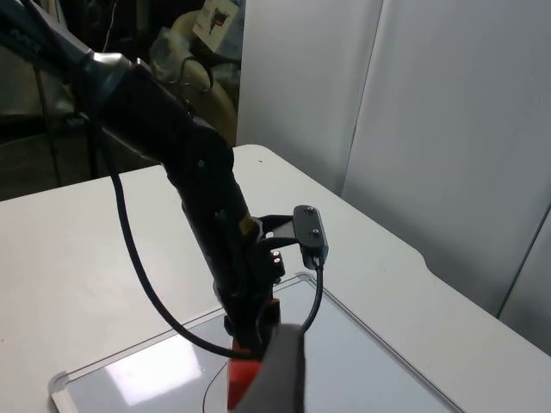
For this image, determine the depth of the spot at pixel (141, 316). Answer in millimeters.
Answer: about 712 mm
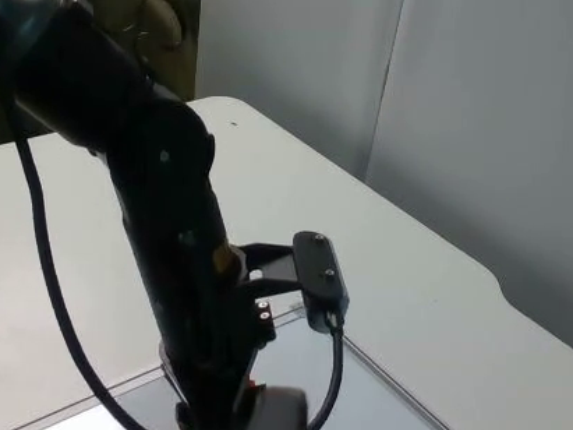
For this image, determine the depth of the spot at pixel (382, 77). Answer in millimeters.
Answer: about 1050 mm
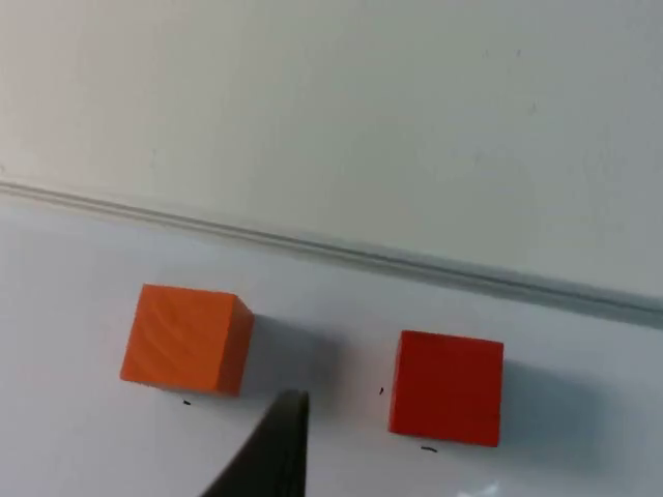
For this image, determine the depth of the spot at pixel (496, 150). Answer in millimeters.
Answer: about 376 mm
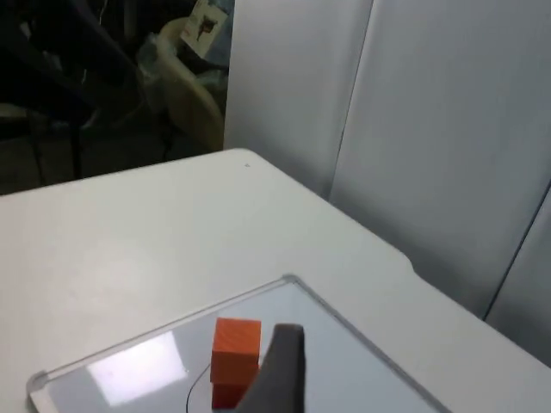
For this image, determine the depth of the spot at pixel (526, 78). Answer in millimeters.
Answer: about 726 mm
